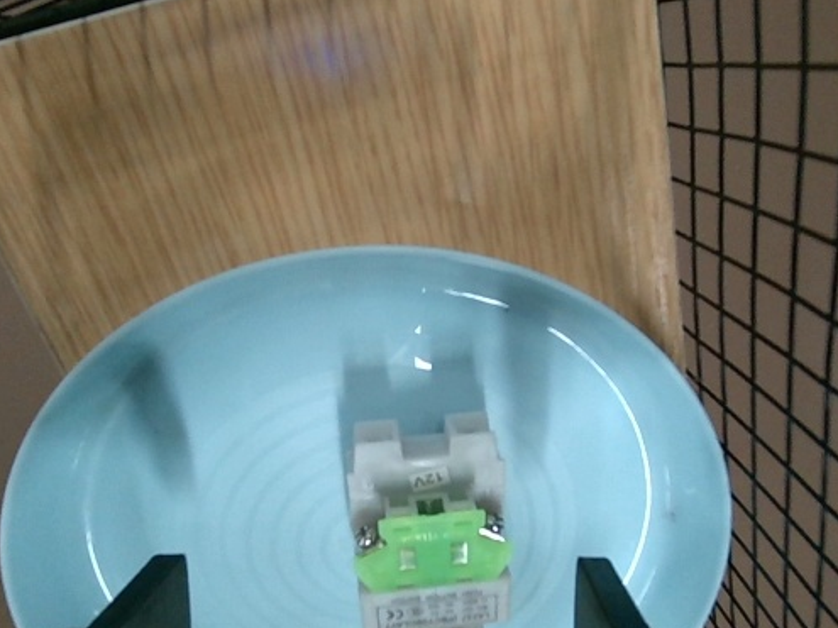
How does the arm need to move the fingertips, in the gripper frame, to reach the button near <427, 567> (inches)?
right: 0.4, then up: 0.4, then back: 0.4
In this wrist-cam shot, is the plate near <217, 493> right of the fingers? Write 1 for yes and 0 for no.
0
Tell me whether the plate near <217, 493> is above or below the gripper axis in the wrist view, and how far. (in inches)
up: 0.9
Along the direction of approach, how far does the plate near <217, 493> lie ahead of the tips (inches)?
0.5
